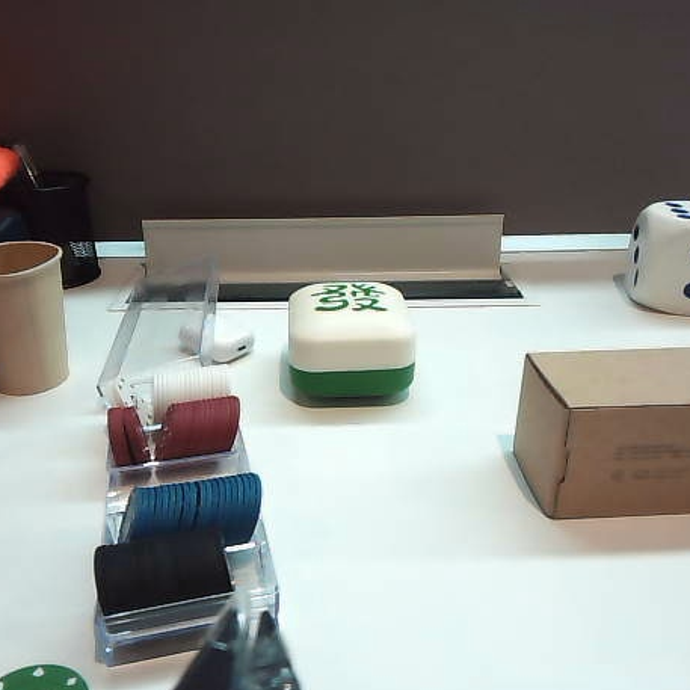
Sideways distance, fingertips to the paper cup?
Answer:
Estimate: 0.198 m to the left.
What's the depth to the paper cup?
Answer:
The paper cup sits about 0.463 m away.
